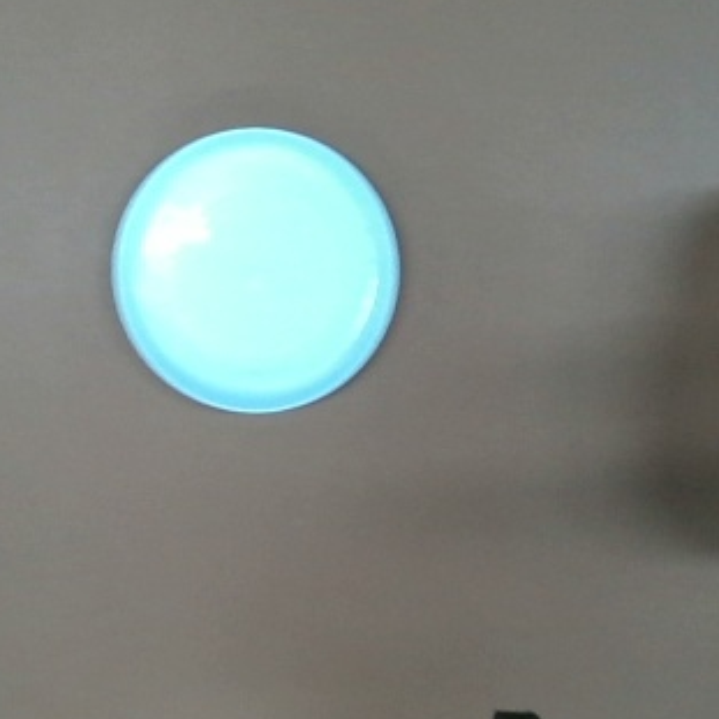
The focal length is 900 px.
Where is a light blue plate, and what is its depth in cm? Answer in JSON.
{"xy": [257, 250], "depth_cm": 60.1}
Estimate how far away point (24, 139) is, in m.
0.60
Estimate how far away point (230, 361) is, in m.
0.61
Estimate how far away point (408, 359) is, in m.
0.62
